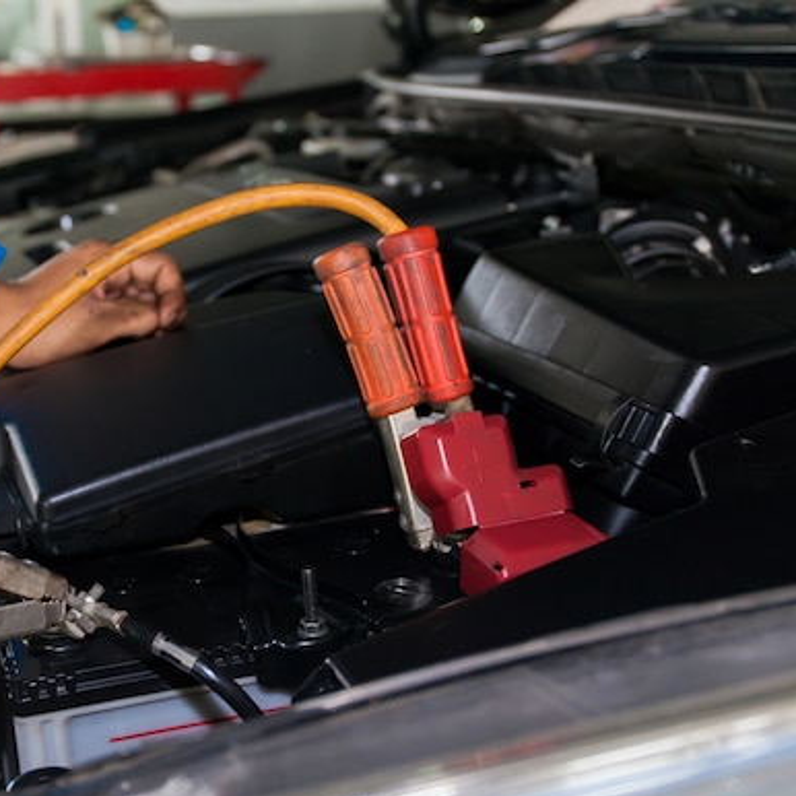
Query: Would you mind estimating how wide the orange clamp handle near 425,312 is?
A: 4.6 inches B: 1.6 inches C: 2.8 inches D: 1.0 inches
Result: D
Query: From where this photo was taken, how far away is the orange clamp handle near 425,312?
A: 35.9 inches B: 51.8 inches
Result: A
